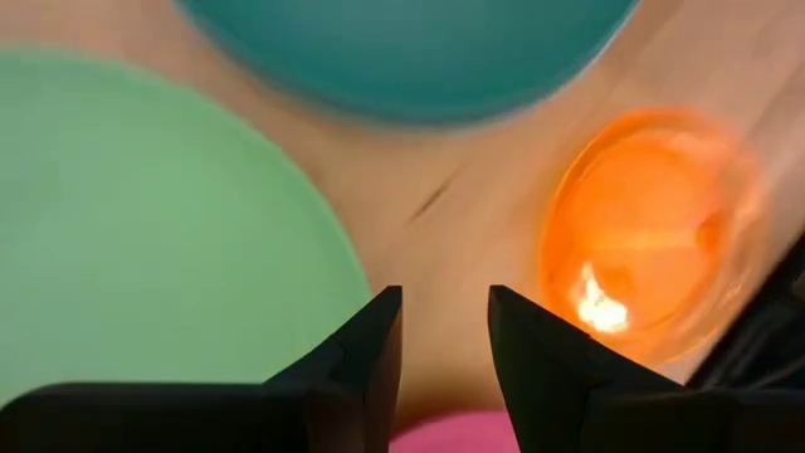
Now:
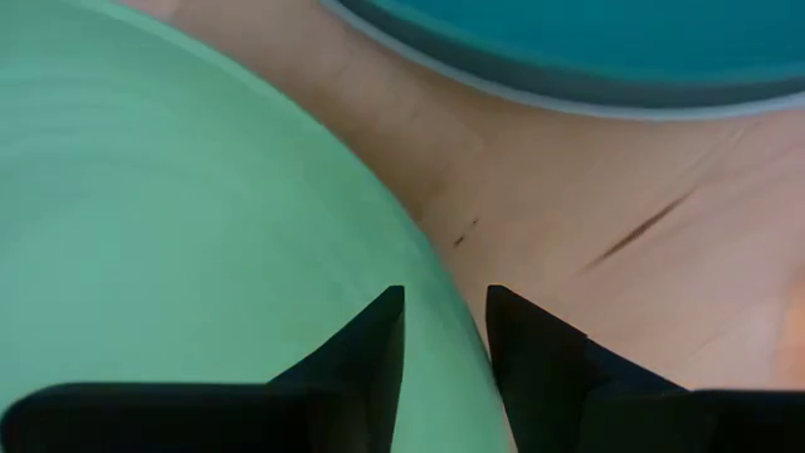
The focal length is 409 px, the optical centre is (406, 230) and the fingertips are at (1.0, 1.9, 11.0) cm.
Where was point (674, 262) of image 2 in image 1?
[454, 216]
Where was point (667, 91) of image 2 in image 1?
[435, 119]
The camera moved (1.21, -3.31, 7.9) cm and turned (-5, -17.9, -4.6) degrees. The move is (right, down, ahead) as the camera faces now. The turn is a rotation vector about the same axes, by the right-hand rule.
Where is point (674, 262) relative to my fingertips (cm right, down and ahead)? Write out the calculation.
Same point in image 1: (454, 216)
Lens distortion: small
With the camera's turn undone = (454, 216) rotated by (5, 17.9, 4.6) degrees = (597, 187)
Disparity in x = 597 − 674 = -77 px
Pixels from centre = 597 − 406 = 191 px
Depth = (focal length × move right − pixels from centre × move ahead) ÷ disparity = (409 × 1.21 − 191 × 7.9) ÷ (-77) = (494.89 − 1508.9) ÷ (-77) = -1014.01 ÷ (-77) = 13.2 cm
Right of the camera ≈ 8.8 cm
Down from the camera ≈ 1.0 cm
From the fingertips = (right, down, depth) − fingertips = (8.8, 1.0, 13.2) − (1.0, 1.9, 11.0) = (7.8, -0.9, 2.2) cm
Would the fingertips close on that exact spot? no
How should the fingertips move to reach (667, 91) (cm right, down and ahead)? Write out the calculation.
Same point in image 1: (435, 119)
Lens distortion: small
With the camera's turn undone = (435, 119) rotated by (5, 17.9, 4.6) degrees = (586, 77)
Disparity in x = 586 − 667 = -81 px
Pixels from centre = 586 − 406 = 180 px
Depth = (focal length × move right − pixels from centre × move ahead) ÷ disparity = (409 × 1.21 − 180 × 7.9) ÷ (-81) = (494.89 − 1422) ÷ (-81) = -927.11 ÷ (-81) = 11.4 cm
Right of the camera = (x − centre x) × depth ÷ focal length = (667 − 406) × 11.4 ÷ 409 = 7.3 cm
Down from the camera = (y − centre y) × depth ÷ focal length = (91 − 230) × 11.4 ÷ 409 = -3.9 cm
From the fingertips = (right, down, depth) − fingertips = (7.3, -3.9, 11.4) − (1.0, 1.9, 11.0) = (6.3, -5.8, 0.4) cm
Would the fingertips close on that exact spot? no
